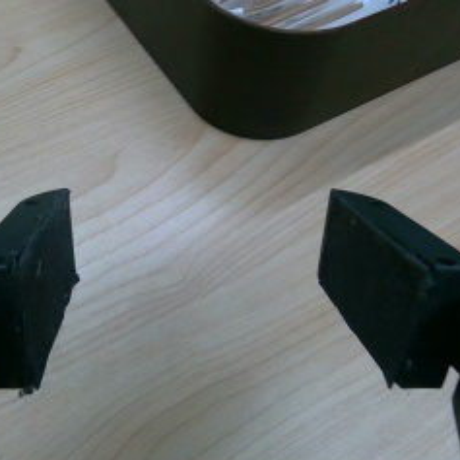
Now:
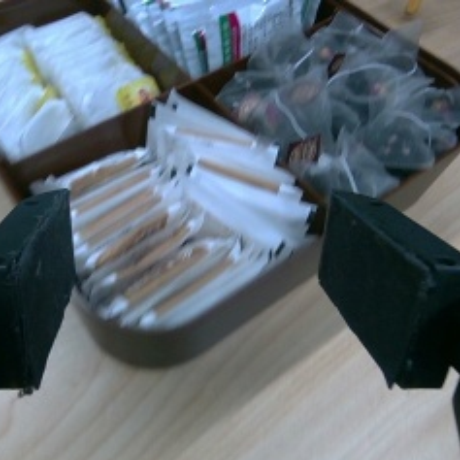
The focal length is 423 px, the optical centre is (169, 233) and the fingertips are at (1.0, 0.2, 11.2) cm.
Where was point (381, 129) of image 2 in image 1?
out of view
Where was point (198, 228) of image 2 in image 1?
out of view
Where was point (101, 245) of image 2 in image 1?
out of view
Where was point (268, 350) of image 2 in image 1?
[371, 135]
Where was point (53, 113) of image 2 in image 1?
out of view
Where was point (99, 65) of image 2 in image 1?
out of view
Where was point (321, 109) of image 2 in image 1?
out of view
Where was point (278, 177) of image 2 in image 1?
out of view
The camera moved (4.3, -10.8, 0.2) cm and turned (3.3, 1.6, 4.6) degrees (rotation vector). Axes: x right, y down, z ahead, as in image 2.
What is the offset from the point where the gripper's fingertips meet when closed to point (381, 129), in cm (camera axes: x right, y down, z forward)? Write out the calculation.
In image 1: out of view, so can't triangulate
Depth ≈ 21.9 cm
Right of the camera = (x - centre x) * depth / focal length = (381 - 169) * 21.9 / 423 = 11.0 cm
Down from the camera = (y - centre y) * depth / focal length = (129 - 233) * 21.9 / 423 = -5.4 cm
From the fingertips = (right, down, depth) - fingertips = (11.0, -5.4, 21.9) - (1.0, 0.2, 11.2) = (10.0, -5.6, 10.7) cm
Is that point where the fingertips would close? no
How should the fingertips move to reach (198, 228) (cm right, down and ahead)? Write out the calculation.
In image 1: out of view, so can't triangulate
Depth ≈ 20.1 cm
Right of the camera = (x - centre x) * depth / focal length = (198 - 169) * 20.1 / 423 = 1.4 cm
Down from the camera = (y - centre y) * depth / focal length = (228 - 233) * 20.1 / 423 = -0.2 cm
From the fingertips = (right, down, depth) - fingertips = (1.4, -0.2, 20.1) - (1.0, 0.2, 11.2) = (0.4, -0.4, 8.9) cm
Is that point where the fingertips would close? no
